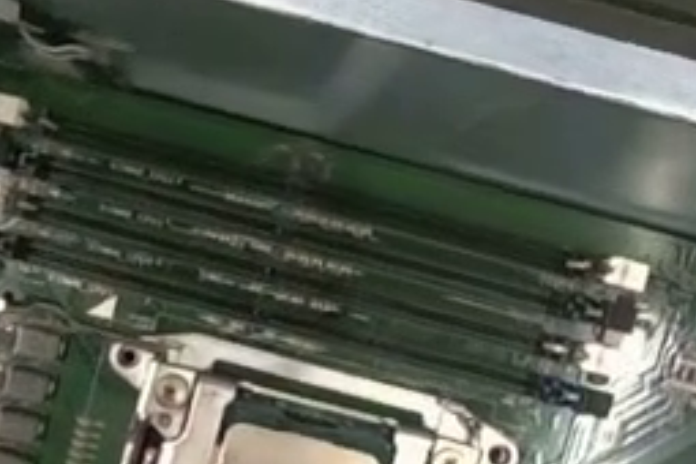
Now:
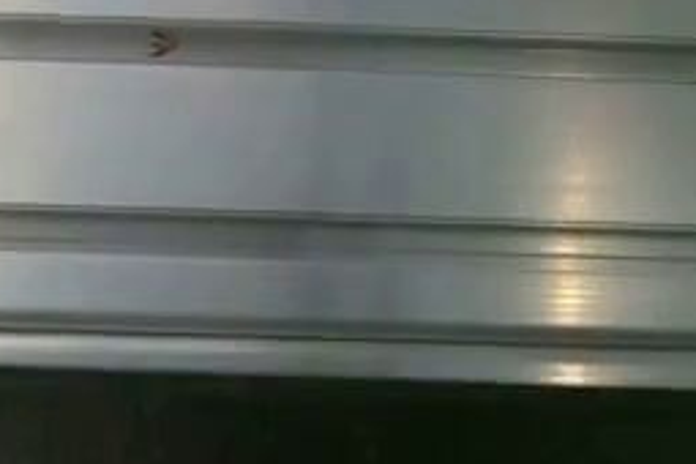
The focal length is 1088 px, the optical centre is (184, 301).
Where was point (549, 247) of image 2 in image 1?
hidden
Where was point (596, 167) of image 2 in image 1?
out of view
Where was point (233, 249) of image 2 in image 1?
hidden
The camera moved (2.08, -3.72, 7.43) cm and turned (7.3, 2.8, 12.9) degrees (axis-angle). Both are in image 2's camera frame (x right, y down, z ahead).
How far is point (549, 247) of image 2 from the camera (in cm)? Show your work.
Match in image 1: hidden, so can't triangulate
Depth ≈ 22.7 cm
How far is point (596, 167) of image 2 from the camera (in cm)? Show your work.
Match in image 1: out of view, so can't triangulate
Depth ≈ 22.7 cm
